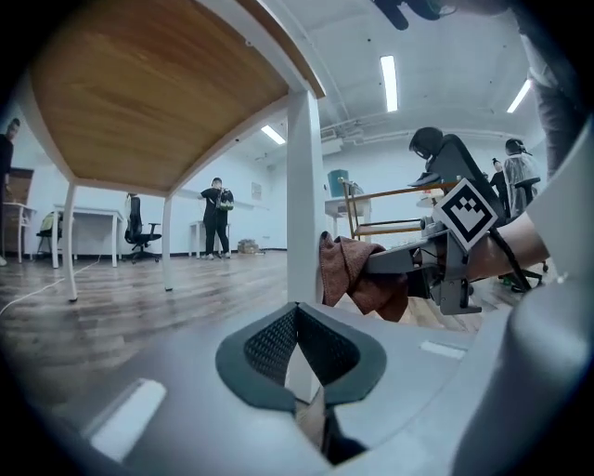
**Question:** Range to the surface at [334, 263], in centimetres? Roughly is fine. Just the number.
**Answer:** 19

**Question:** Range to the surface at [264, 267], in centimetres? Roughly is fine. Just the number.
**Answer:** 180

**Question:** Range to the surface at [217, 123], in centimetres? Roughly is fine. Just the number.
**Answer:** 33

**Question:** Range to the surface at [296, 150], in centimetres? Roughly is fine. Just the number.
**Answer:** 22

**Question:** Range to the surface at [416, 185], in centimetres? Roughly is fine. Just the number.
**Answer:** 59

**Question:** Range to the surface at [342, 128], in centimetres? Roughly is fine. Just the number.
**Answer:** 297

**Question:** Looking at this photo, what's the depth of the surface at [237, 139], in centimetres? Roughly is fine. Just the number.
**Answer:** 37

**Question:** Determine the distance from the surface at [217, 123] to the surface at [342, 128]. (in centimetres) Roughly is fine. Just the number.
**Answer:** 381

